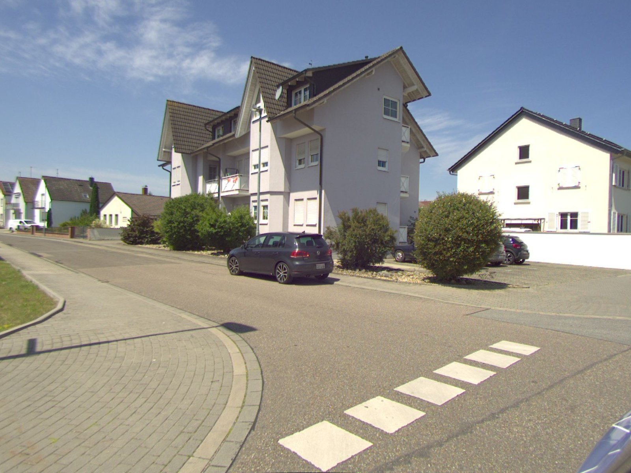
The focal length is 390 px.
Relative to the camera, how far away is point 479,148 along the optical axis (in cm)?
3094

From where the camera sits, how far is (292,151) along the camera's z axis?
69.2ft

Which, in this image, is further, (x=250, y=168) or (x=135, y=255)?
(x=250, y=168)

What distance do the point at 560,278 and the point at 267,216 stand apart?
13662 millimetres

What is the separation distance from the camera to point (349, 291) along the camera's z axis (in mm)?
10188

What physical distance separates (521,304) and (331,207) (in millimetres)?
11340

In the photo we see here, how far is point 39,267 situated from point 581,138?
30105mm

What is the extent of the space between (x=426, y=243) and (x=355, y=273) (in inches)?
120

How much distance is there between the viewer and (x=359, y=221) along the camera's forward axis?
14321 millimetres

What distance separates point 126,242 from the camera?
29338 mm

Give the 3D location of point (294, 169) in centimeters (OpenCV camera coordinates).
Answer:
(-111, -346, 2086)

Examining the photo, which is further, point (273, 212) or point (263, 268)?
point (273, 212)

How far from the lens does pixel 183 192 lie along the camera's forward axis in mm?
28707

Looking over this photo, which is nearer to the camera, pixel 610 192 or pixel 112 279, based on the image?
pixel 112 279

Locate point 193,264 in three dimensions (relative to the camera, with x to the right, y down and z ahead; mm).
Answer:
(-5098, 1125, 16249)

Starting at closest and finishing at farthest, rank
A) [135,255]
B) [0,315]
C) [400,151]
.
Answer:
[0,315]
[135,255]
[400,151]

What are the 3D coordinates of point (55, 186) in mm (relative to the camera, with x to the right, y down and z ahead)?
(-38431, -7112, 57333)

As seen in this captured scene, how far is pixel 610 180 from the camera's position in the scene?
24.2 meters

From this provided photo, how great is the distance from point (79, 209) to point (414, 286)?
6070cm

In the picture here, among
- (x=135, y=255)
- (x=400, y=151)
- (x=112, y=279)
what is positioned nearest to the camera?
(x=112, y=279)

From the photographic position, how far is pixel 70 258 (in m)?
17.3

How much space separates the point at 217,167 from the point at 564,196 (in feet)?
78.7

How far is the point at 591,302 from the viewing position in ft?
30.3
